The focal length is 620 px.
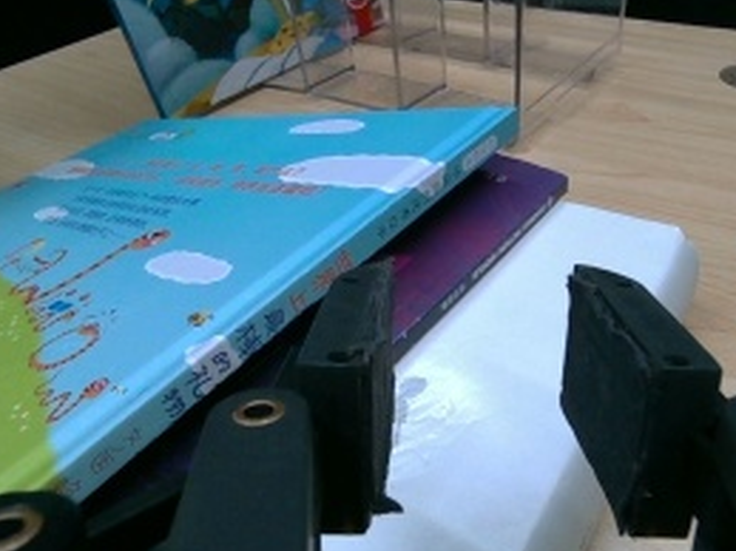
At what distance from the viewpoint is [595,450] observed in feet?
0.29

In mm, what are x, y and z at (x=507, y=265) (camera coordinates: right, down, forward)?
(45, -3, 195)

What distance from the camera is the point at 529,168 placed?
227 millimetres

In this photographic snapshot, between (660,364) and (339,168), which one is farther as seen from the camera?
(339,168)

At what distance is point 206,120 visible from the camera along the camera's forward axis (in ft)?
1.10

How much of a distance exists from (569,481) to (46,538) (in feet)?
0.37

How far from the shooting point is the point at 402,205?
17.9 cm

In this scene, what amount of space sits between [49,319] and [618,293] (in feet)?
0.51

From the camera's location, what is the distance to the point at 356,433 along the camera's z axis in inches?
2.99

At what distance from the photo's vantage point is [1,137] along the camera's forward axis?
43.8cm

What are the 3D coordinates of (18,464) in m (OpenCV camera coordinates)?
(-0.068, 0.037, 0.127)

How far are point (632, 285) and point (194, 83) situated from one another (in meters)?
0.38

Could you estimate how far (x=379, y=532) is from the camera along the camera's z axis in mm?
132

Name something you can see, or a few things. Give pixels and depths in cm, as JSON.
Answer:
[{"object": "sky-blue book", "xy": [115, 296], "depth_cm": 18.1}, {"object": "white book", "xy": [498, 424], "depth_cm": 14.9}]

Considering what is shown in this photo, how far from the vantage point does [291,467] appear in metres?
0.06

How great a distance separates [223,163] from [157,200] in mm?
31

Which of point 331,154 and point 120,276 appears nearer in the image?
point 120,276

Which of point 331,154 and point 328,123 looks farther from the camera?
point 328,123
